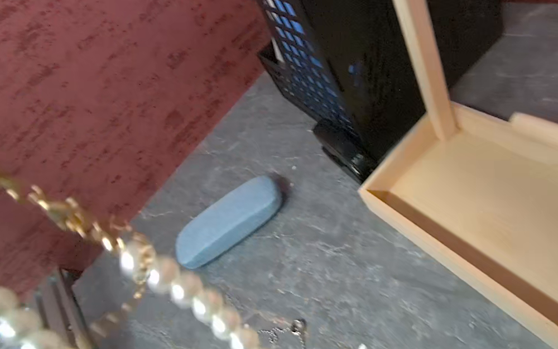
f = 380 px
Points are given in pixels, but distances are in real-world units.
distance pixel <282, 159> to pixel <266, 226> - 10.8 centimetres.
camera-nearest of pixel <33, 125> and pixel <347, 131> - Pixel <347, 131>.
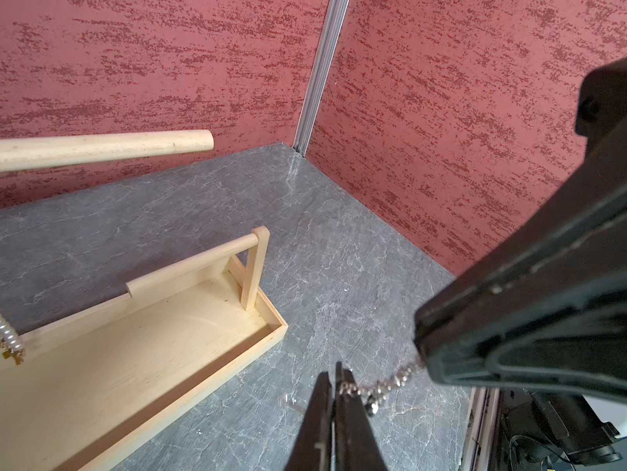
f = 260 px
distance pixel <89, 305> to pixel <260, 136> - 52.7 centimetres.
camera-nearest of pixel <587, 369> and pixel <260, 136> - Pixel <587, 369>.
